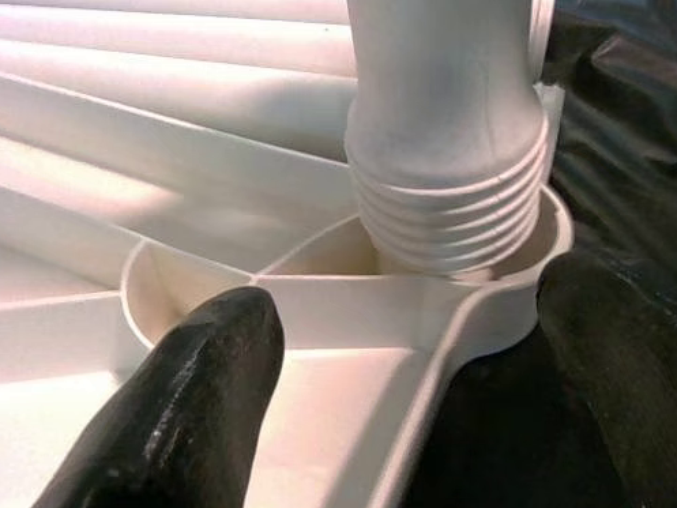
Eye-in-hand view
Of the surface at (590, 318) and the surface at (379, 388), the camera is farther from the surface at (379, 388).
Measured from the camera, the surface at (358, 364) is 14.8 cm away.
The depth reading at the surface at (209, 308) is 8.9 cm.
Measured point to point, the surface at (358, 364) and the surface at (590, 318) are 7.4 cm apart.
